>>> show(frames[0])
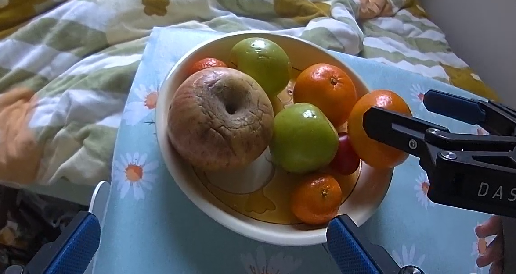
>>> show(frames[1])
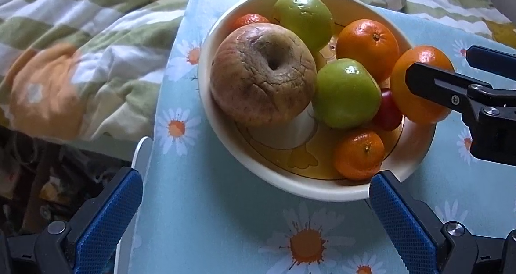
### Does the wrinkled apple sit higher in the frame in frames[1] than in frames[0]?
yes

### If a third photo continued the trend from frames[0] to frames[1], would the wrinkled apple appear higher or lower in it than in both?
higher

